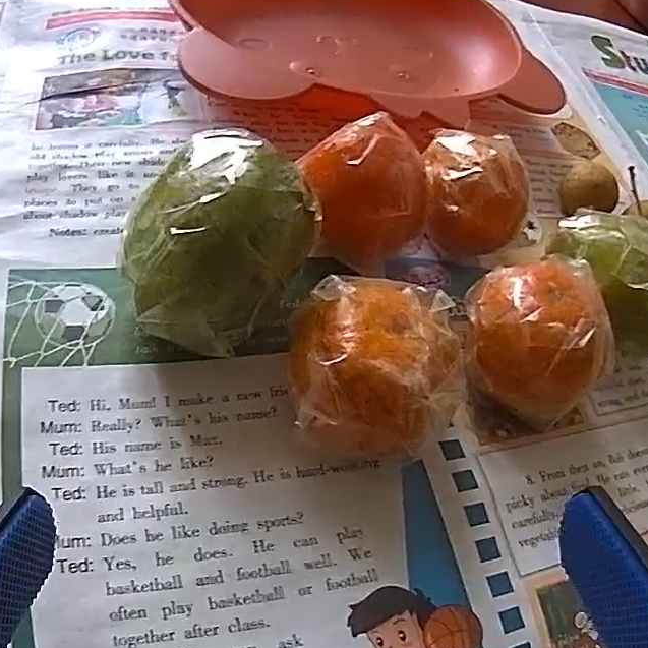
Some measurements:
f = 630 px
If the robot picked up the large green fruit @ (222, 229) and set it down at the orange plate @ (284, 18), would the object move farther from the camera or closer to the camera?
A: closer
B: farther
B
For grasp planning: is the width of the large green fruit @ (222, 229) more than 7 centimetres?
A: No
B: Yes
A
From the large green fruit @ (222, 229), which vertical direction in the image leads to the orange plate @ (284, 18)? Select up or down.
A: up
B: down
A
